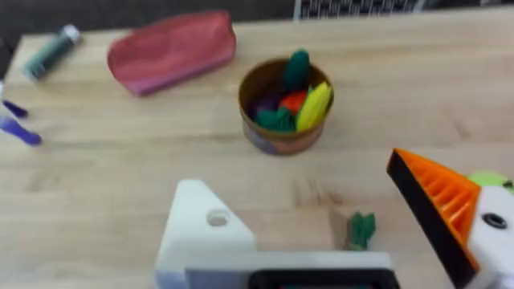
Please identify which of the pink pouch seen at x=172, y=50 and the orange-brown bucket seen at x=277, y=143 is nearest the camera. orange-brown bucket
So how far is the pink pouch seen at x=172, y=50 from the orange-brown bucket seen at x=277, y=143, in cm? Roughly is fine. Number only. 27
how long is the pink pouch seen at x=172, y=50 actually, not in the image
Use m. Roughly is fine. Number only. 0.23
